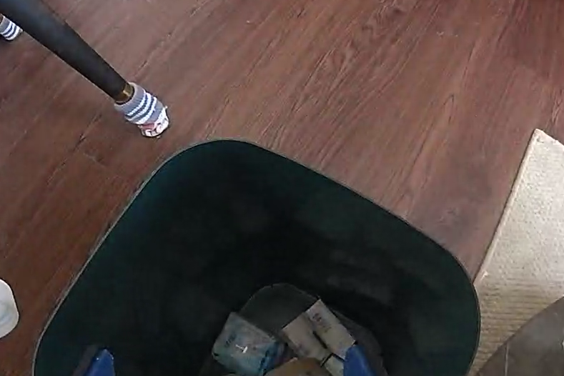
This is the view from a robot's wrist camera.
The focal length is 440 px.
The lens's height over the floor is 51 centimeters.
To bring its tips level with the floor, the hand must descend 38 centimeters.
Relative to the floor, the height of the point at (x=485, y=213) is 0 centimeters.
